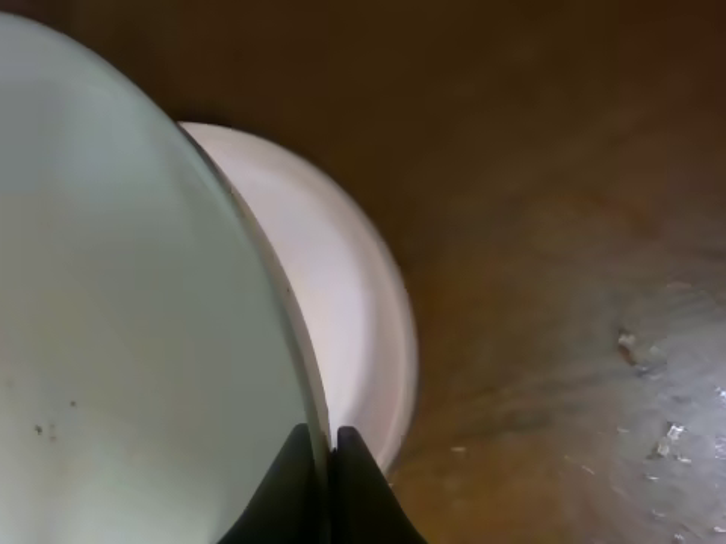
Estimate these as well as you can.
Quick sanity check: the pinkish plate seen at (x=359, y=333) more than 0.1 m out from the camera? Yep.
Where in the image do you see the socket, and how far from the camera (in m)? I can't answer that: there isn't a socket in the photo.
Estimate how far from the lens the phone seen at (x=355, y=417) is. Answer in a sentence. The camera can't see the phone from here.
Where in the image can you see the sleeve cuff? I can't tell, because I don't see any sleeve cuff.
